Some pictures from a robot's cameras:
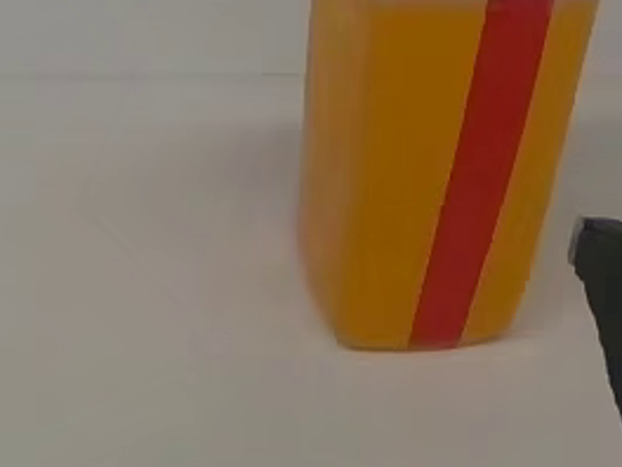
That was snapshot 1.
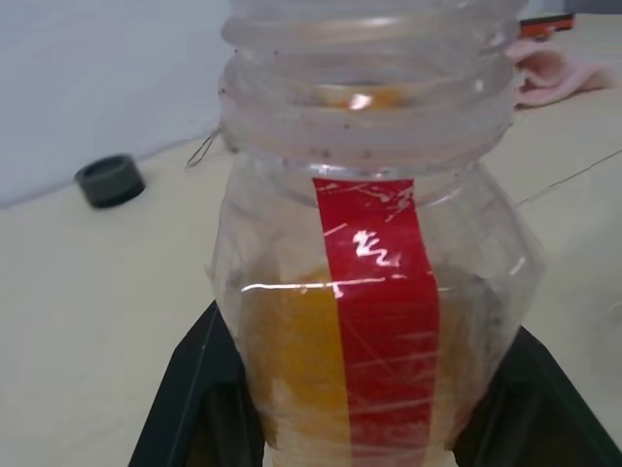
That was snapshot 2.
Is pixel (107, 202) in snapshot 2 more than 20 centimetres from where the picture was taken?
yes
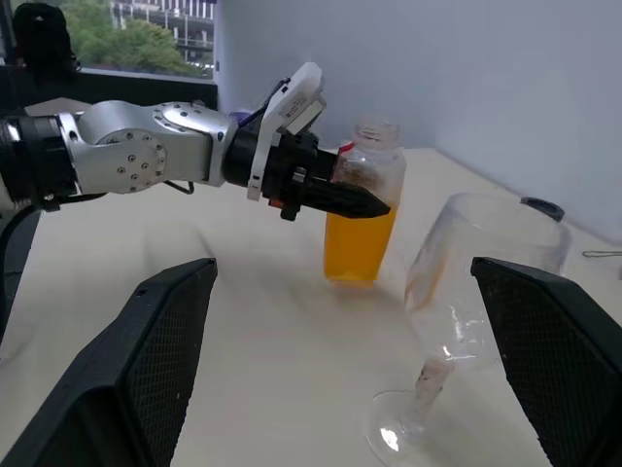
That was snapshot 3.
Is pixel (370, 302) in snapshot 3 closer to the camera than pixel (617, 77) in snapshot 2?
yes
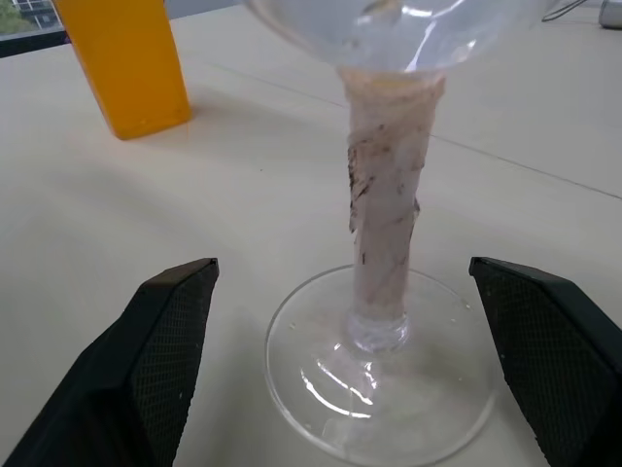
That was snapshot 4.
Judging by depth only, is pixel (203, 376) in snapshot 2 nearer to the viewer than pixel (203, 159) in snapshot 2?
yes
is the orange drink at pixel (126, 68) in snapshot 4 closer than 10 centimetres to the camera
no
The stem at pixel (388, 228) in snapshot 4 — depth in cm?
8.4 centimetres
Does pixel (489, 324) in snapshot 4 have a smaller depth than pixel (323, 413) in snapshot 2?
no
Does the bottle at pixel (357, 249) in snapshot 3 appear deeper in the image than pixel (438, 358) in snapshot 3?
yes
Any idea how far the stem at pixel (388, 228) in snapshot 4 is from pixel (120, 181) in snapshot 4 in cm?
18.2 centimetres
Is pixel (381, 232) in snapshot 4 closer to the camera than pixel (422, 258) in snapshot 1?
yes
